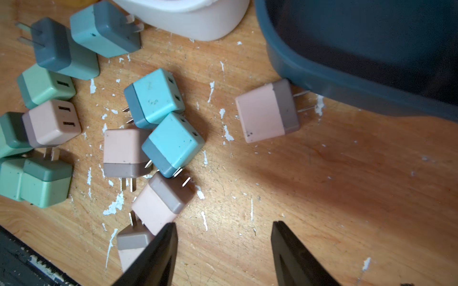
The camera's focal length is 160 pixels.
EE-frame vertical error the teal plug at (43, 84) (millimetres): up 59
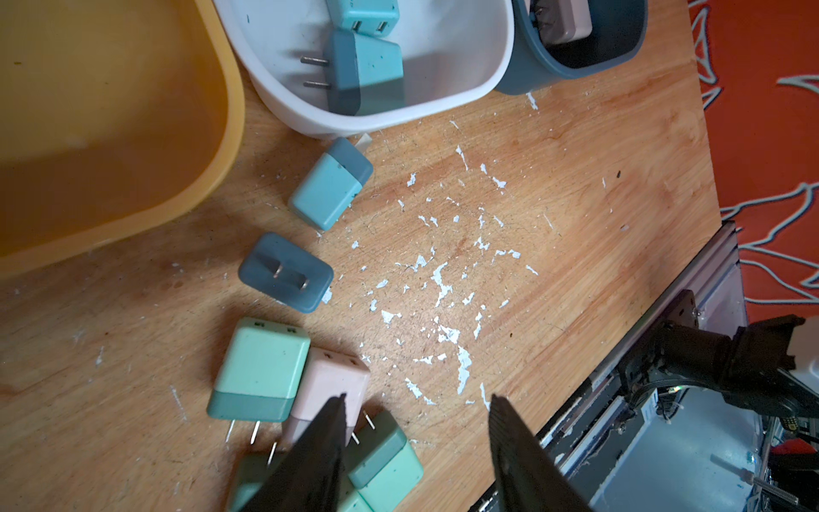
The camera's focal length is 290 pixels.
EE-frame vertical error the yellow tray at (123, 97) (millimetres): up 86
